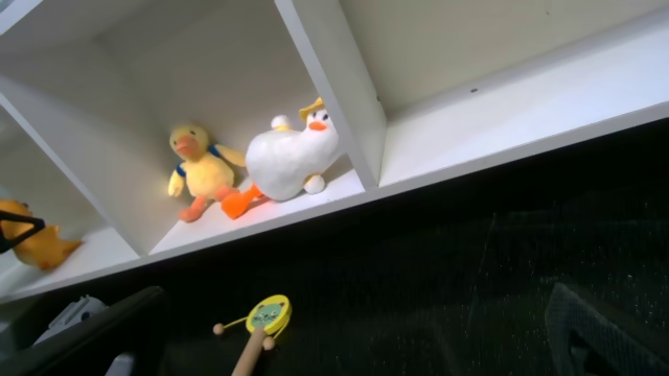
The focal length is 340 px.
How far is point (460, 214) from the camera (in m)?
0.37
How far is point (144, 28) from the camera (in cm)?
44.1
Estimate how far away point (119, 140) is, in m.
0.45
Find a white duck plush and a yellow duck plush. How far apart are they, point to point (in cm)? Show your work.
White duck plush: at (291, 156), depth ~ 34.6 cm
Yellow duck plush: at (207, 173), depth ~ 46.7 cm
Offset in the image plane ~ 13.0 cm
Depth offset = 46.7 - 34.6 = 12.1 cm
Distance = sqrt(offset in the image plane**2 + depth offset**2) = sqrt(13.0**2 + 12.1**2) = 17.8 cm
